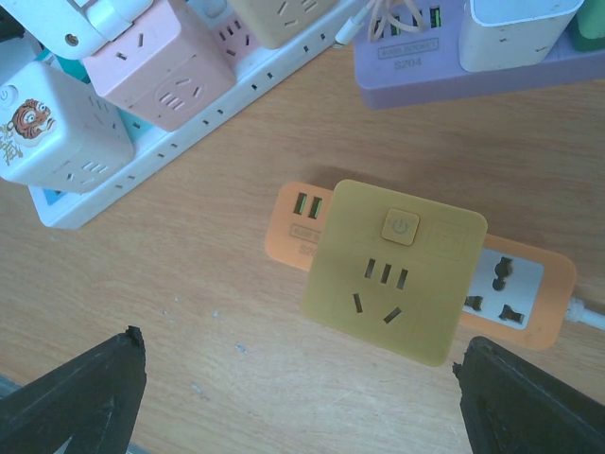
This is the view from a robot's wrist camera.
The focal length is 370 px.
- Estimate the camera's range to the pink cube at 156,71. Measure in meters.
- 0.195 meters.
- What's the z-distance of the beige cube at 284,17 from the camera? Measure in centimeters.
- It's roughly 20.6 centimeters from the lens.
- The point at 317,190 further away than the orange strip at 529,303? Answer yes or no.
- yes
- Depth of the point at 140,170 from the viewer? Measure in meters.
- It's about 0.269 meters away.
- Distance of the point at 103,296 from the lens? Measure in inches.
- Roughly 11.4 inches.
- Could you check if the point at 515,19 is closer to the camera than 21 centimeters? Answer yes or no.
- yes
